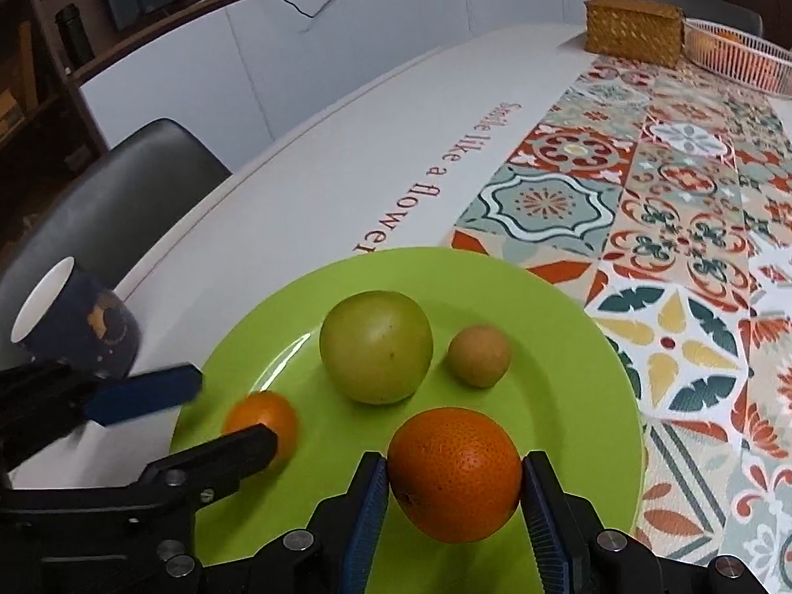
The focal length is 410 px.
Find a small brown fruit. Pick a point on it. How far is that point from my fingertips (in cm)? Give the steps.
Where the fingertips would meet: pixel (457, 465), depth ≈ 12.9 cm
Small brown fruit: pixel (480, 355), depth ≈ 17.4 cm
Forward = object depth - fingertip depth = 17.4 - 12.9 = 4.5 cm
Right of the fingertips ≈ 1.0 cm
Down from the fingertips ≈ -3.5 cm
Total distance = sqrt(forward^2 + right^2 + down^2) = sqrt(4.5^2 + 1.0^2 + (-3.5)^2) = 5.8 cm
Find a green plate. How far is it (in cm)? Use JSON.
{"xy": [582, 360], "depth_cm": 17.5}
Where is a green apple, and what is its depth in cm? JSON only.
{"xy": [376, 347], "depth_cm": 16.2}
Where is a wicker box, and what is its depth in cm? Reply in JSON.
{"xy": [635, 33], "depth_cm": 45.9}
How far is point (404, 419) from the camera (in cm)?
18.4
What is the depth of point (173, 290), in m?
0.280
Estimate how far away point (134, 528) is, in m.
0.078
